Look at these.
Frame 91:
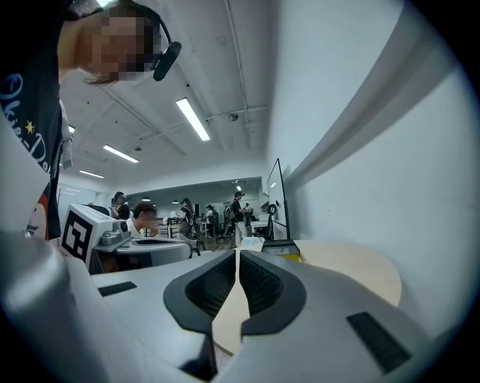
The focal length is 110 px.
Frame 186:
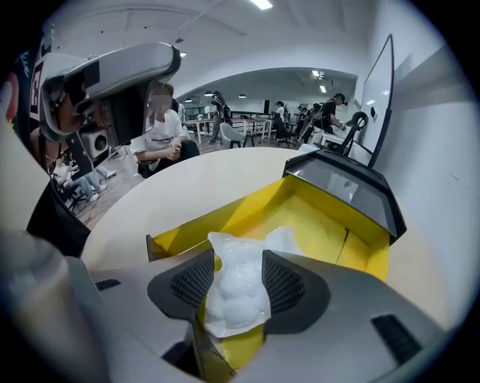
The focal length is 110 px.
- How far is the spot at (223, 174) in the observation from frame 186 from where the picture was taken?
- About 0.33m.
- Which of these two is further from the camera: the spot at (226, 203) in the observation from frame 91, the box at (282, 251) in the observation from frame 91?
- The more distant is the spot at (226, 203) in the observation from frame 91.
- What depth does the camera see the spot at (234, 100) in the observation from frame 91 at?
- The spot at (234, 100) in the observation from frame 91 sits about 1.99m away.
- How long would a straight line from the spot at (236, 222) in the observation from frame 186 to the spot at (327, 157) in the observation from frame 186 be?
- approx 0.27m
